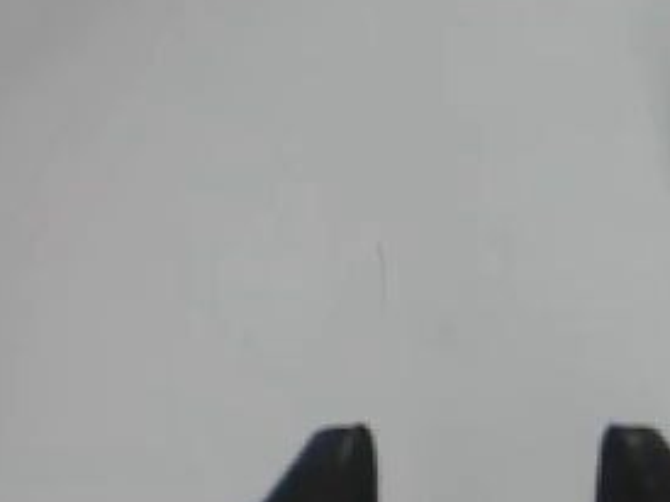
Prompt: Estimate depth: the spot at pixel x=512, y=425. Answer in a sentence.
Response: The distance from the camera to the spot at pixel x=512, y=425 is 41.7 centimetres.

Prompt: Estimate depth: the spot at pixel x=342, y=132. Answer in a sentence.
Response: The distance from the camera to the spot at pixel x=342, y=132 is 52.8 centimetres.

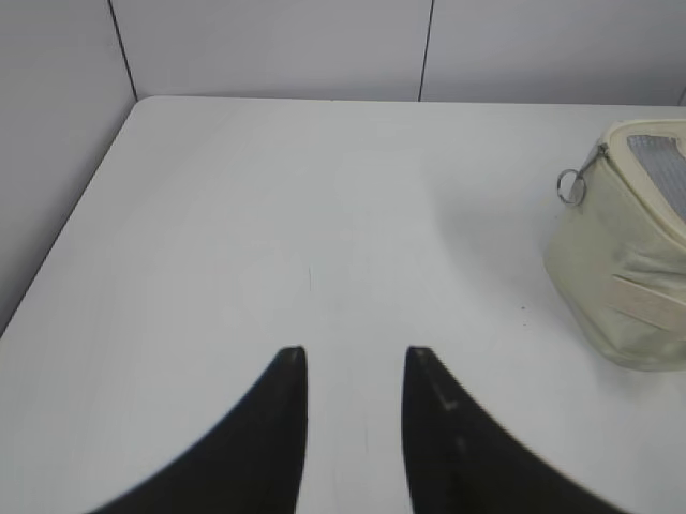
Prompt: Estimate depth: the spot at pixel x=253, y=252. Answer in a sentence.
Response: The distance from the camera to the spot at pixel x=253, y=252 is 49.1 centimetres.

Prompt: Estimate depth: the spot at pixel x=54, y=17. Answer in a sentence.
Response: The distance from the camera to the spot at pixel x=54, y=17 is 51.5 centimetres.

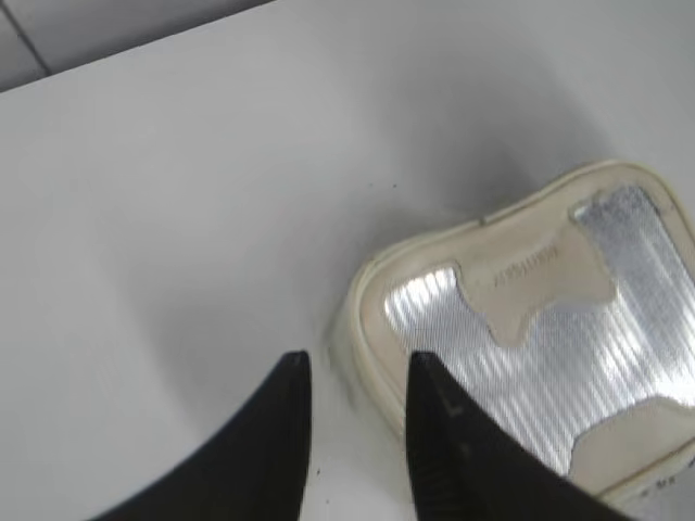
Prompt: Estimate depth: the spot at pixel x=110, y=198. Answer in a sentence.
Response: The distance from the camera to the spot at pixel x=110, y=198 is 39.4 centimetres.

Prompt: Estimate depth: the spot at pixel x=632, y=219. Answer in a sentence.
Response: The distance from the camera to the spot at pixel x=632, y=219 is 28.3 centimetres.

